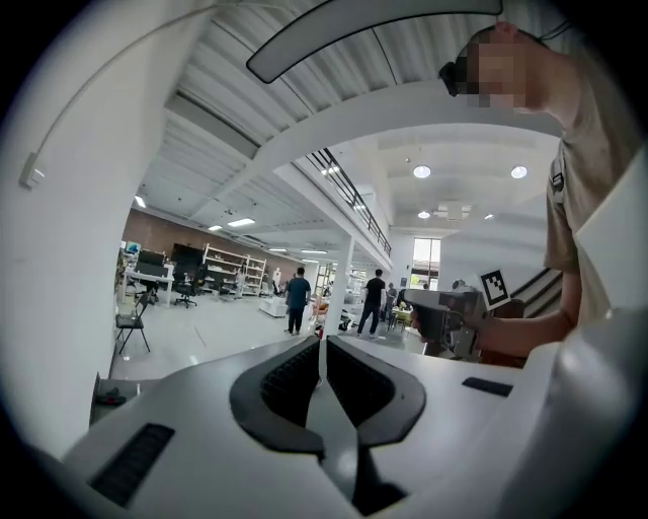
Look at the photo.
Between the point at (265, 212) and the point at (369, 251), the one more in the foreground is the point at (265, 212).
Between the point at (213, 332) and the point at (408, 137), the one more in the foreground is the point at (213, 332).
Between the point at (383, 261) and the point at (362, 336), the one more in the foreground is the point at (362, 336).
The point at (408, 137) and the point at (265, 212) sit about 4.8 m from each other.
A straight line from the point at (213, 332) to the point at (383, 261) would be 6.2 m long.
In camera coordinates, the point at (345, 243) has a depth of 3.6 m.
